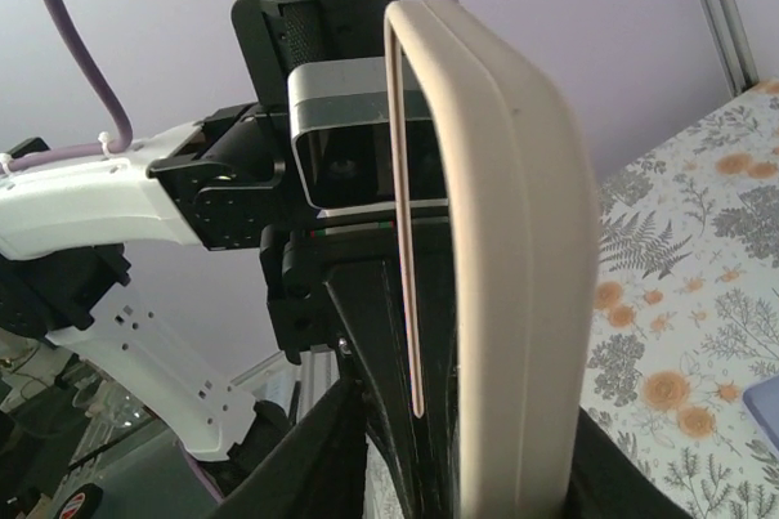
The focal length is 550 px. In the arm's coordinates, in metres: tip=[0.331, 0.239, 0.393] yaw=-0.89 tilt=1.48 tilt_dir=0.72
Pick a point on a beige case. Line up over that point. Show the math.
Beige case: at (519, 177)
Spot straight below the gripper: below the picture
Gap right in the picture: about 0.031 m
Gap up in the picture: about -0.019 m (measured parallel to the ground, though from here the point appears above the landing spot)
Picture right, in the arm's axes = (cos(yaw), sin(yaw)) = (cos(-0.89), sin(-0.89)) = (0.629, -0.777)
Picture up, in the arm's axes = (-sin(yaw), cos(yaw)) = (0.777, 0.629)
Move = gap right * picture right + gap up * picture up = 0.031 * (0.629, -0.777) + (-0.019) * (0.777, 0.629) = (0.005, -0.036) m
New position = tip + move = (0.331, 0.239) + (0.005, -0.036) = (0.336, 0.203) m
Length of the move = sqrt(0.005^2 + (-0.036)^2) = 0.036 m
Lined up to begin with (within 0.02 m)? 0.036 >= 0.02, so no
